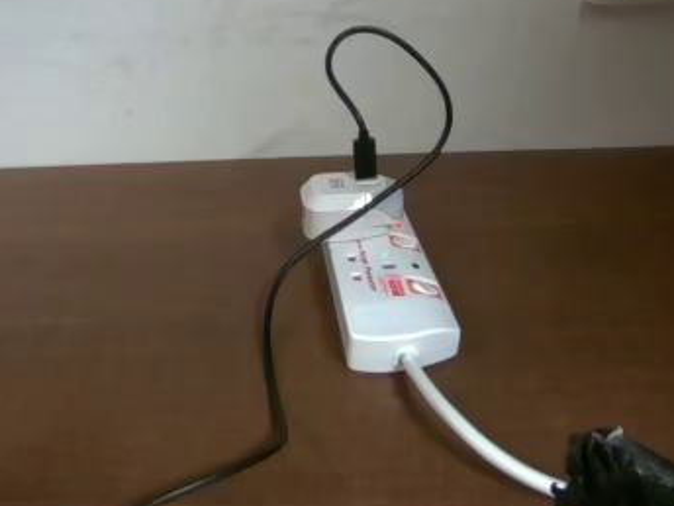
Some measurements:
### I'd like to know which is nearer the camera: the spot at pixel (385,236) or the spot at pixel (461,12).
The spot at pixel (385,236).

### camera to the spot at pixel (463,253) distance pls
Roughly 18.9 inches.

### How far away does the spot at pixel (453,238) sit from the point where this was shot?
Roughly 19.7 inches.

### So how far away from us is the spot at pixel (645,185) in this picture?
Roughly 23.3 inches.

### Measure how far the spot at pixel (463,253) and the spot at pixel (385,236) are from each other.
Roughly 2.7 inches.

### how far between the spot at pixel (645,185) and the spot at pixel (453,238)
Roughly 8.3 inches.

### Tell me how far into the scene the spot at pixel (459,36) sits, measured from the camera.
Roughly 22.9 inches.

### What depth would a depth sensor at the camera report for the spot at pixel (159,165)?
Roughly 23.9 inches.

